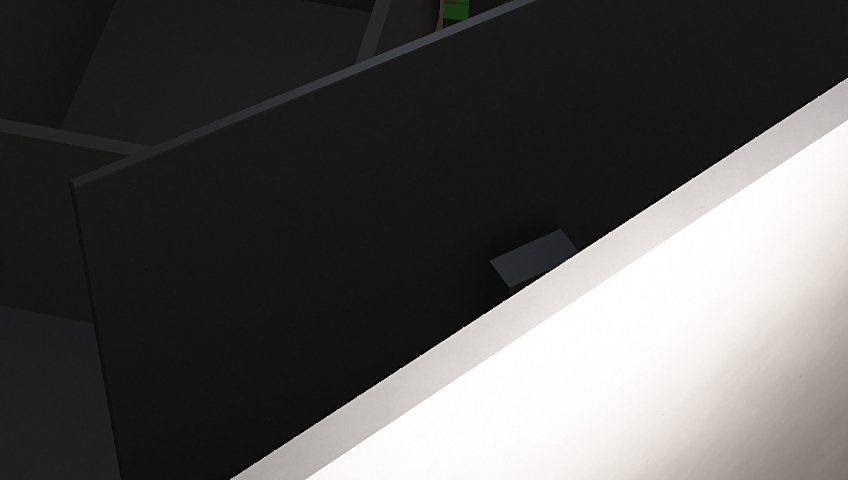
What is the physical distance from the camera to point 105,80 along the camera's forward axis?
5.887 ft

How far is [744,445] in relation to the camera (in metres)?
1.238

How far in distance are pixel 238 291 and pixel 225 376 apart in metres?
0.080

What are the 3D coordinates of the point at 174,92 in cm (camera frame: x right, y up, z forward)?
(-21.8, 12.9, 178.7)

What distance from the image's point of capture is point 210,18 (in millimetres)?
1844

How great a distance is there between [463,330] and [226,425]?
409 millimetres

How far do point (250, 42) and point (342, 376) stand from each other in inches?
22.22

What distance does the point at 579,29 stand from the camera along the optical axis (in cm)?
120.1

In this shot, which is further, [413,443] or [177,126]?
[177,126]

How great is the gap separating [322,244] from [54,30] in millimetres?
562

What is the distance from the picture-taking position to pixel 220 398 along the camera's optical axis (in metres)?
1.281

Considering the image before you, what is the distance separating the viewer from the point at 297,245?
1207 millimetres

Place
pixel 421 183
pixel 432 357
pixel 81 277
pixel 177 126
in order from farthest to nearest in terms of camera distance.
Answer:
pixel 177 126, pixel 81 277, pixel 421 183, pixel 432 357

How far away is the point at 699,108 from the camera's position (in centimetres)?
133.4

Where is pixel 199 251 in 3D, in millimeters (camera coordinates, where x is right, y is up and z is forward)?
(-127, -7, 1161)

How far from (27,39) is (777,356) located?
28.60 inches

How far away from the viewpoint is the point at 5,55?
62.42 inches

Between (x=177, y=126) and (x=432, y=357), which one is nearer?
(x=432, y=357)

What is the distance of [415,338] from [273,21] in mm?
571

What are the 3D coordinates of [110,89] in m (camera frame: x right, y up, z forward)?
(-0.274, 0.132, 1.788)

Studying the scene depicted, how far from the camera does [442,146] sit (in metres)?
1.213

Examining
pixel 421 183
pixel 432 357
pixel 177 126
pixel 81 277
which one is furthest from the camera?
pixel 177 126
